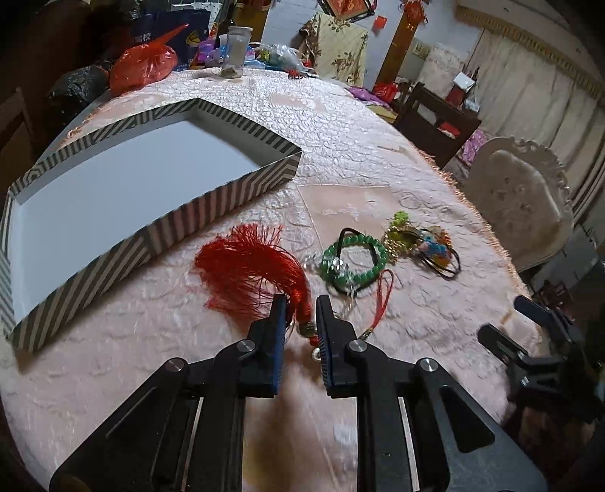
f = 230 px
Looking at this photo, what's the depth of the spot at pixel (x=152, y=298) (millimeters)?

It's about 141 mm away.

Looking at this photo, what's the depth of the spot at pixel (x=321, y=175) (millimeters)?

It's about 280 mm away.

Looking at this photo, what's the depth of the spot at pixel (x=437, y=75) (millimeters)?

It's about 2300 mm away.

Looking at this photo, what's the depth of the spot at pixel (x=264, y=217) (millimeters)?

It's about 215 mm away.

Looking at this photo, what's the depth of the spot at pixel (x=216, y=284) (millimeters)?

It's about 161 mm away.

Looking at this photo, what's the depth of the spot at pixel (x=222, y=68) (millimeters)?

It's about 546 mm away.

